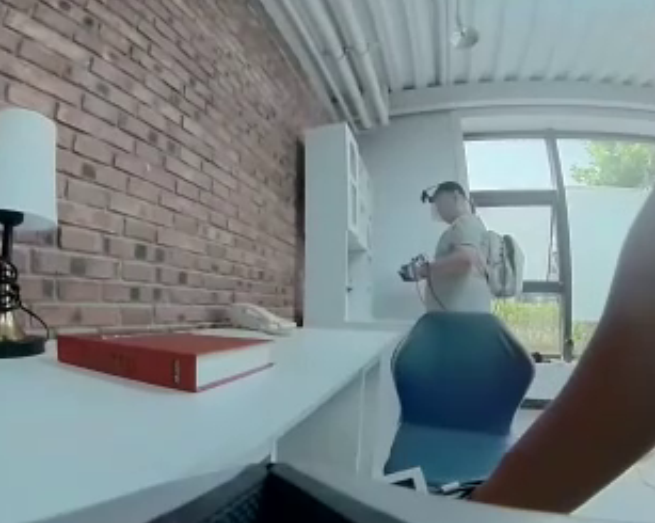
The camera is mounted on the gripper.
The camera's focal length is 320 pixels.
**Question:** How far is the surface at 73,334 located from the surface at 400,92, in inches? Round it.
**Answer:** 132 in

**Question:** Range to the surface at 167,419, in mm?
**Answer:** 192 mm

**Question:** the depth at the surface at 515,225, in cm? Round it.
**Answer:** 305 cm

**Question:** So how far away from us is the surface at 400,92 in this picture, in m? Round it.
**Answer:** 3.09 m

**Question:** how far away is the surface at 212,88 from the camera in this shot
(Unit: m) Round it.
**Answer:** 1.18 m

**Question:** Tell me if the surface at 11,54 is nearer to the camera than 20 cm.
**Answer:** no

